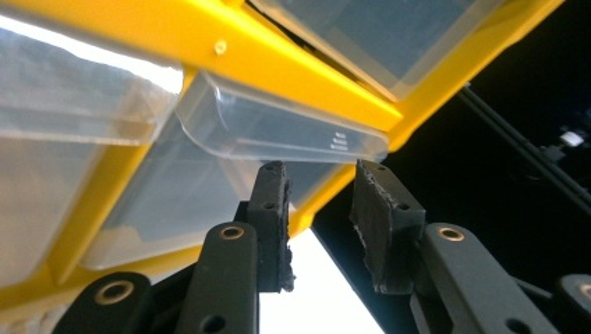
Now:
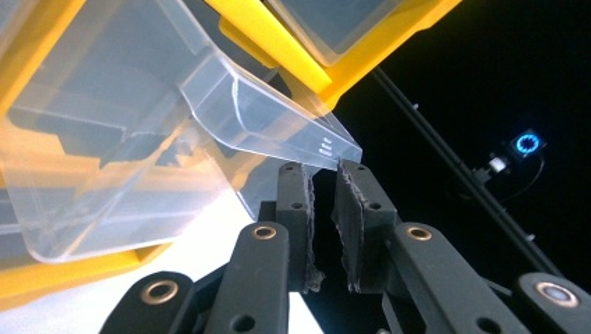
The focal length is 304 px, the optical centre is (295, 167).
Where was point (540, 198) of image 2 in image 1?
out of view
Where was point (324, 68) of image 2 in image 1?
[391, 104]
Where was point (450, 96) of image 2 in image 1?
[508, 68]
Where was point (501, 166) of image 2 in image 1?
[576, 140]
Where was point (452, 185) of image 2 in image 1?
[517, 166]
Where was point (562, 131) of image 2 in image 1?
out of view
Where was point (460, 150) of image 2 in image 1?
[524, 127]
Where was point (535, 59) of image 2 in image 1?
out of view
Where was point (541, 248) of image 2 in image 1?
out of view
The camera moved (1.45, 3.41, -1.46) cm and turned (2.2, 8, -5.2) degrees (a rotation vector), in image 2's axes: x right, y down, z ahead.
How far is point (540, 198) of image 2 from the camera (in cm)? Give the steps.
Match in image 1: out of view, so can't triangulate
Depth by eye ≈ 111.9 cm
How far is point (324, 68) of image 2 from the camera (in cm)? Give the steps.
Match in image 1: (391, 104)
Lens distortion: small
Corrected for the turn = (391, 104) rotated by (-2.2, -8, 5.2) degrees = (350, 125)
Disparity in y = 125 − 68 = 57 px
Pixels from centre = 125 − 167 = -42 px
Depth = (focal length × move down − pixels from centre × move ahead) / disparity = (304 × 3.41 − (-42) × (-1.46)) / 57 = (1036.64 − 61.32) / 57 = 975.32 / 57 = 17.1 cm
